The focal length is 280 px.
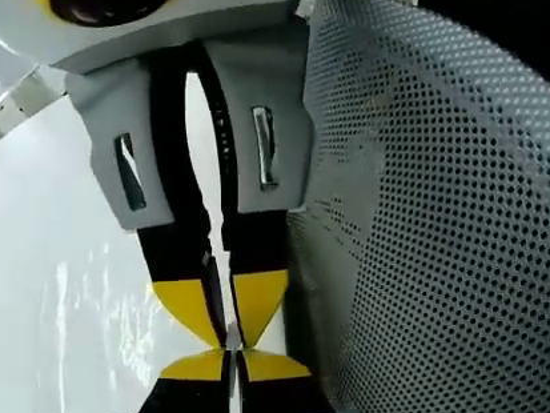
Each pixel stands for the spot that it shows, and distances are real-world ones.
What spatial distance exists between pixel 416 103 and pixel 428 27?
37mm

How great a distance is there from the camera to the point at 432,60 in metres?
0.095

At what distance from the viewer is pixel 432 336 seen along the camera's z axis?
9.7 centimetres

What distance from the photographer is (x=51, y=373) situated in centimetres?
16.0

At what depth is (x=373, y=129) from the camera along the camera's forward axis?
13.3 centimetres

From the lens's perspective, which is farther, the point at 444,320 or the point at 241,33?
the point at 444,320

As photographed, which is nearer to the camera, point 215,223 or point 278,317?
point 278,317

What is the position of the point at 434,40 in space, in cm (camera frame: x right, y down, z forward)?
(7.2, -7.0, 9.1)

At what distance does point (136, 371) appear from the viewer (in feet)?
0.534

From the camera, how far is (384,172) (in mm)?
129

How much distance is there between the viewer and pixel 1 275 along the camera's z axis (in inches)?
9.57

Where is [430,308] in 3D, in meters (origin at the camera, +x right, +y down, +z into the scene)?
(0.067, 0.041, 0.100)

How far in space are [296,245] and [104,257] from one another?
0.181m

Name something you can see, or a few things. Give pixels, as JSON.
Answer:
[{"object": "grey perforated mesh shell", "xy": [461, 271]}, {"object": "clear resealable bag", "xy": [104, 313]}]

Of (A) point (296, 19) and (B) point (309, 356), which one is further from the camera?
(B) point (309, 356)

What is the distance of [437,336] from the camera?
9.5 cm

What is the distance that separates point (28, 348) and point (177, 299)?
0.801 ft

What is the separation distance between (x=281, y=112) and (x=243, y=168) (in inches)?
0.86
